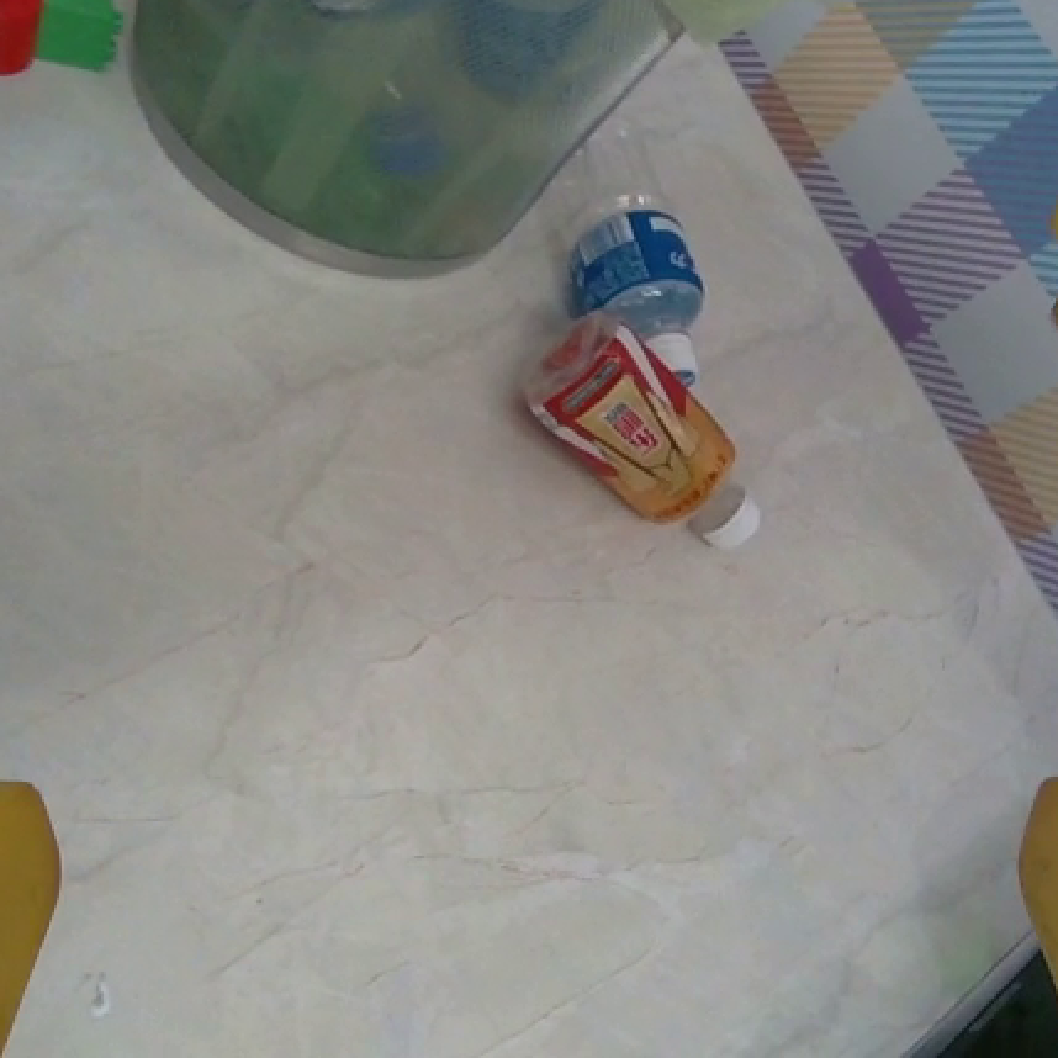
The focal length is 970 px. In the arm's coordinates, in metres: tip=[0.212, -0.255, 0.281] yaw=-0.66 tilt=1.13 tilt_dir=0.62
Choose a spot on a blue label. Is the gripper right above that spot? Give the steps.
Blue label: pixel (635, 270)
Spot straight below the gripper: (74, 1030)
Gap right in the picture ~ 0.175 m
Gap up in the picture ~ 0.334 m
Picture right, in the arm's axes = (cos(yaw), sin(yaw)) = (cos(-0.66), sin(-0.66)) = (0.790, -0.613)
Picture up, in the arm's axes = (-sin(yaw), cos(yaw)) = (0.613, 0.790)
Move = gap right * picture right + gap up * picture up = 0.175 * (0.790, -0.613) + 0.334 * (0.613, 0.790) = (0.343, 0.157) m
Target = tip + move = (0.212, -0.255) + (0.343, 0.157) = (0.555, -0.098) m
Length of the move = sqrt(0.343**2 + 0.157**2) = 0.377 m
Lined up (within 0.02 m)? 0.377 >= 0.02, so no
